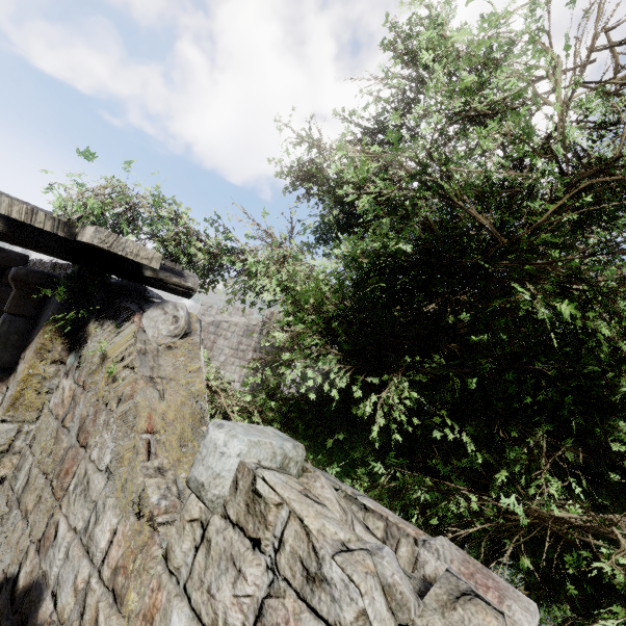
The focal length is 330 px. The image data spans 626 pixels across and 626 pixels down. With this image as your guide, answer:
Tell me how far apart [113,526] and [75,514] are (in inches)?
25.2

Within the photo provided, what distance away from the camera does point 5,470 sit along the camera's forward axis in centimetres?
382

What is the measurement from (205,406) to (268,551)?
2116 mm

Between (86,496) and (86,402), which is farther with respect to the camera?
(86,402)

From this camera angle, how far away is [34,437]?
12.6ft

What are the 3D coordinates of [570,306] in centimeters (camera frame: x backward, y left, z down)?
(-219, -169, -4)

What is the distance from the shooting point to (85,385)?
11.7 feet

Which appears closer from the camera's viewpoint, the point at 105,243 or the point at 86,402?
the point at 105,243

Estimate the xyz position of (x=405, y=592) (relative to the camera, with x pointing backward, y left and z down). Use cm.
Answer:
(-117, -32, 99)

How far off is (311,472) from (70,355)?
3.77 metres

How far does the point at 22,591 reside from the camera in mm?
2746

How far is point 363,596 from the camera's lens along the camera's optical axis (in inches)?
39.7

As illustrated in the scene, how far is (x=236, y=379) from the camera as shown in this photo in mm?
21464

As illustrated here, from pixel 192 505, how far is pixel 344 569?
0.85m

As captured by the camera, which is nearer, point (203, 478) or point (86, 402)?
point (203, 478)

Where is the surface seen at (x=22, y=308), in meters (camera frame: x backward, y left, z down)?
(-4.11, 3.61, -0.05)

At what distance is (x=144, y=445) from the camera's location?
8.62 ft

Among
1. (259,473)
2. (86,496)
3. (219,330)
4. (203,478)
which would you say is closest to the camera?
(259,473)

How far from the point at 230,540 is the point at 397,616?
2.25 ft

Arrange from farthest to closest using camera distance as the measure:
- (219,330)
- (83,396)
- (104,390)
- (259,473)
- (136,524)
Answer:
(219,330)
(83,396)
(104,390)
(136,524)
(259,473)

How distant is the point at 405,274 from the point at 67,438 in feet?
12.2

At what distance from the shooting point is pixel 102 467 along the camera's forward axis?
9.14 ft

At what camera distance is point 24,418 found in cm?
376
